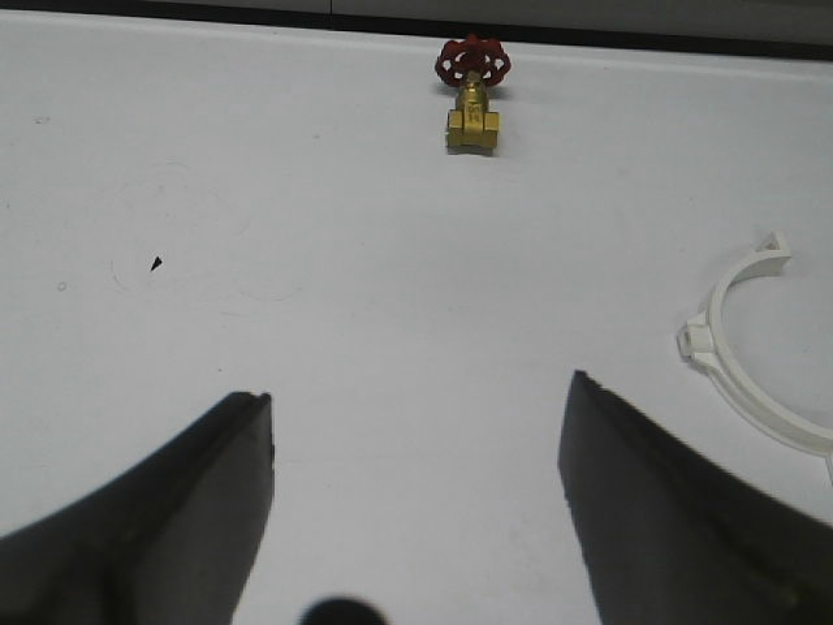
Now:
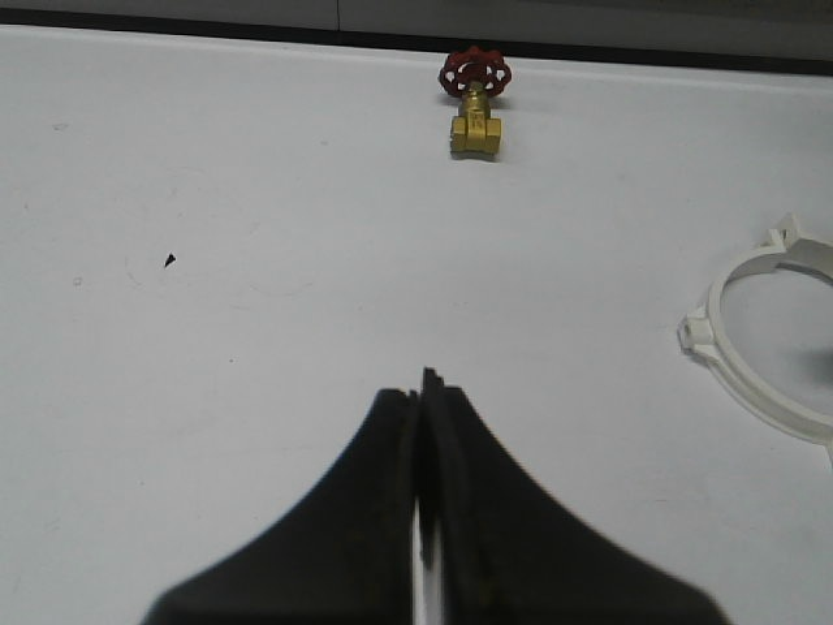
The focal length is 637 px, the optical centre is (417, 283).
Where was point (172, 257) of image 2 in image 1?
[159, 260]
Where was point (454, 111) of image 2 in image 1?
[451, 102]
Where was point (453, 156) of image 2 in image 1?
[449, 151]
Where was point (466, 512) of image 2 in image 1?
on the gripper
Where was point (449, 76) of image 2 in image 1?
[446, 64]
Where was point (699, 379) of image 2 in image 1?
[698, 388]
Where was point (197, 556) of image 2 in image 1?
hidden
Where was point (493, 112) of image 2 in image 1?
[491, 103]
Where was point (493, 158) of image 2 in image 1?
[491, 153]
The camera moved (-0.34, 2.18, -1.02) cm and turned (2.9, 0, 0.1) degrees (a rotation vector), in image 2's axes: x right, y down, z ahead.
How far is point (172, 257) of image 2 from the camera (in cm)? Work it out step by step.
Match in image 1: (159, 260)
Lens distortion: small
Without the rotation = (159, 260) rotated by (-2.9, 0, -0.1) degrees = (159, 293)
Shift in y = 293 − 257 = 36 px
Pixels from centre = 293 − 283 = 10 px
Depth = (focal length × move down − pixels from centre × move ahead) / shift = (637 × 2.18 − 10 × (-1.02)) / 36 = (1388.66 − (-10.2)) / 36 = 1398.86 / 36 = 38.9 cm
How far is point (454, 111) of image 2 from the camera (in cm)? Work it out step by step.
Match in image 1: (451, 102)
Lens distortion: small
Without the rotation = (451, 102) rotated by (-2.9, 0, -0.1) degrees = (450, 136)
Shift in y = 136 − 111 = 25 px
Pixels from centre = 136 − 283 = -147 px
Depth = (focal length × move down − pixels from centre × move ahead) / shift = (637 × 2.18 − (-147) × (-1.02)) / 25 = (1388.66 − 149.94) / 25 = 1238.72 / 25 = 49.5 cm
